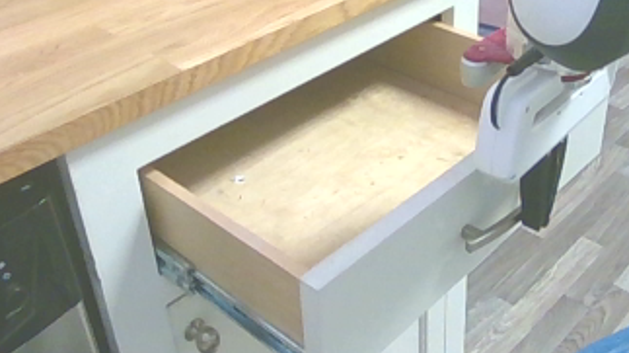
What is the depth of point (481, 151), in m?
0.595
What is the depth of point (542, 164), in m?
0.660
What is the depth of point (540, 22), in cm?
47.7
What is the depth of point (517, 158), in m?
0.595
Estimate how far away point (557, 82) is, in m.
0.617
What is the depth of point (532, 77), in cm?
60.1
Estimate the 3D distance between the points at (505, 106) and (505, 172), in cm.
5.3
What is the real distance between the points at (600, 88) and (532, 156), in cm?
12.6
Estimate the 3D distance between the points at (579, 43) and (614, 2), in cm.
3.5
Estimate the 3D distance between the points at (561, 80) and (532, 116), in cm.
4.1
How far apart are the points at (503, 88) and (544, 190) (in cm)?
14.6
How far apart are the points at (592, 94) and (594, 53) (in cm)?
23.1
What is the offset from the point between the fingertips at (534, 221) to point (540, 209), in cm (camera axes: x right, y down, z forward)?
0.1, -1.5, -2.3
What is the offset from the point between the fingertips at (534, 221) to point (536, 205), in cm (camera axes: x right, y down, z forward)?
-0.3, -1.8, -2.3
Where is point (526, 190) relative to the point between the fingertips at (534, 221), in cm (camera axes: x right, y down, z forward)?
-1.2, -3.3, -2.4
